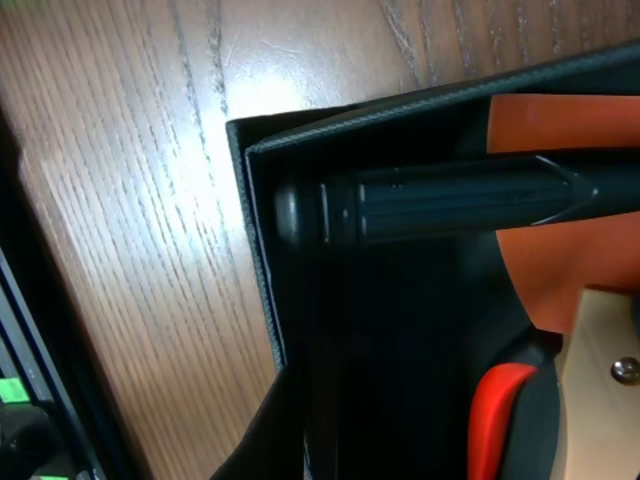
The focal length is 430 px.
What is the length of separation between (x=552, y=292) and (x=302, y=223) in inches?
3.53

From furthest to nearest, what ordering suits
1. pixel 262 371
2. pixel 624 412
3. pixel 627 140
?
1. pixel 262 371
2. pixel 624 412
3. pixel 627 140

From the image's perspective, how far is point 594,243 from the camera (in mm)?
122

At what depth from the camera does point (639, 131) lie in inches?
4.42

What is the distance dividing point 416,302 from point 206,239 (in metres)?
0.093

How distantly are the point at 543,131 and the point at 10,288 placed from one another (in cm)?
24.6

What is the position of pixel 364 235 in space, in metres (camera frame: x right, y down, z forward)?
(0.008, -0.001, 0.082)

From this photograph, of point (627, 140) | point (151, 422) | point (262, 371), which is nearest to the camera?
point (151, 422)

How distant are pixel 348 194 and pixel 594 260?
0.278ft

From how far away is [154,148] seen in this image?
0.180 m

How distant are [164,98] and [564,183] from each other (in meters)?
0.148

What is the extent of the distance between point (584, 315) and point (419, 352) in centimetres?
5.2

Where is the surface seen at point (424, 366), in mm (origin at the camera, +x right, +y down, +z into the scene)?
(37, 44, 154)

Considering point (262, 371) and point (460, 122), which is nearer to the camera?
point (460, 122)

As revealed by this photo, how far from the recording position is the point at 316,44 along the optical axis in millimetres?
148

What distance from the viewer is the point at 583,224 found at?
0.121 m

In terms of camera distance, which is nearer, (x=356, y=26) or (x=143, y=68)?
(x=356, y=26)

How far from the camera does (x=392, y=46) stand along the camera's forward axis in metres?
0.141

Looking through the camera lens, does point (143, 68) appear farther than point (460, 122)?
Yes

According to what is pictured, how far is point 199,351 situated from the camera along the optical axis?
0.207 m

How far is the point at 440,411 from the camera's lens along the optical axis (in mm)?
159

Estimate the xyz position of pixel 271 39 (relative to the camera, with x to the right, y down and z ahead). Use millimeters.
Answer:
(-17, -71, 152)

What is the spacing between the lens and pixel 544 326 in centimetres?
13.5
